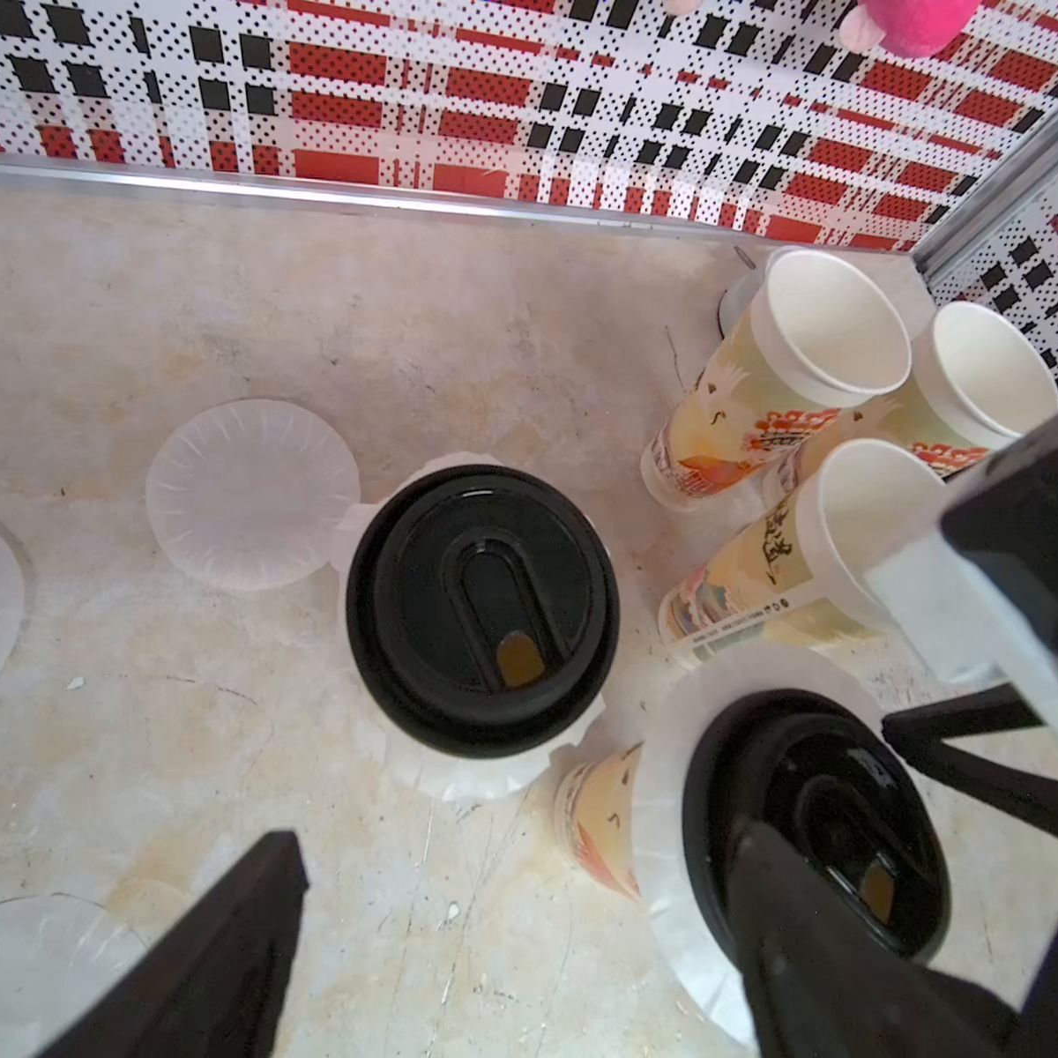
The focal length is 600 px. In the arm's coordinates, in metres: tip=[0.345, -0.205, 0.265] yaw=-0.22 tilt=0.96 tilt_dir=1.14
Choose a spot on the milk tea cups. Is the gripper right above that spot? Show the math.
Milk tea cups: pixel (740, 413)
Where the gripper would land: (377, 843)
Offset right in the picture ≈ 0.174 m
Offset up in the picture ≈ 0.207 m
Picture right, in the arm's axes = (cos(yaw), sin(yaw)) = (cos(-0.22), sin(-0.22)) = (0.976, -0.218)
Picture up, in the arm's axes = (-sin(yaw), cos(yaw)) = (0.218, 0.976)
Move = offset right × picture right + offset up × picture up = 0.174 × (0.976, -0.218) + 0.207 × (0.218, 0.976) = (0.215, 0.164) m
Goal = tip + move = (0.345, -0.205) + (0.215, 0.164) = (0.560, -0.041) m
Distance to move = √(0.215² + 0.164²) = 0.270 m
Lined up (within 0.02 m)? 0.270 ≥ 0.02, so no
